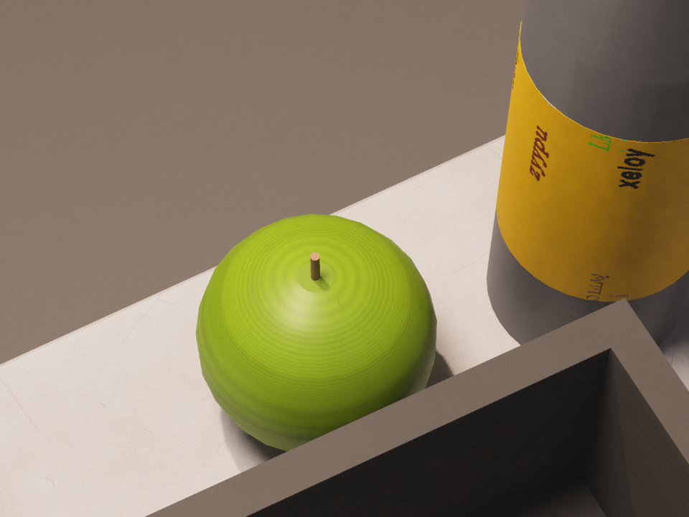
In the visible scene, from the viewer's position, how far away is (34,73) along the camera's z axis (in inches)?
60.77

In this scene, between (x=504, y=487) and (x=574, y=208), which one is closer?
(x=574, y=208)

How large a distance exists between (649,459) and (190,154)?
109.4 centimetres

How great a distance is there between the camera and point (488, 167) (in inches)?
21.55

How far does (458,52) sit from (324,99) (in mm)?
132

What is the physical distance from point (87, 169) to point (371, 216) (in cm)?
98.1

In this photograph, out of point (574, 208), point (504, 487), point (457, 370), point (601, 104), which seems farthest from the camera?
point (457, 370)

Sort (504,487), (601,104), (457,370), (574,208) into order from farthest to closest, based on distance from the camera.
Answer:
(457,370) > (504,487) > (574,208) > (601,104)

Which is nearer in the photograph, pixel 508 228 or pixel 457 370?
pixel 508 228

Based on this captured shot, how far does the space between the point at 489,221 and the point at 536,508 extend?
98mm

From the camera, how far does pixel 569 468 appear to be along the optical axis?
1.589ft

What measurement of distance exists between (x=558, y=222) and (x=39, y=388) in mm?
162

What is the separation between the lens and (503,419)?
432 mm

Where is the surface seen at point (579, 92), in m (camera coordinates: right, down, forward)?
(0.055, -0.039, 0.405)

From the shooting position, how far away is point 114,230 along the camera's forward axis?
1456mm

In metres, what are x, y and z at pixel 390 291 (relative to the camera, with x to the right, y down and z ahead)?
(0.012, 0.009, 0.457)

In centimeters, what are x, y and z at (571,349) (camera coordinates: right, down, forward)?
(5.6, 2.3, 42.7)

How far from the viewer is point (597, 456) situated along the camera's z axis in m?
0.468

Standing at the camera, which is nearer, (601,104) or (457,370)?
(601,104)

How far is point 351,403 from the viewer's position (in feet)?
1.486

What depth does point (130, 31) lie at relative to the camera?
61.77 inches

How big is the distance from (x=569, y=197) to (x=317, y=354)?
0.077m

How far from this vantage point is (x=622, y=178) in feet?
1.394
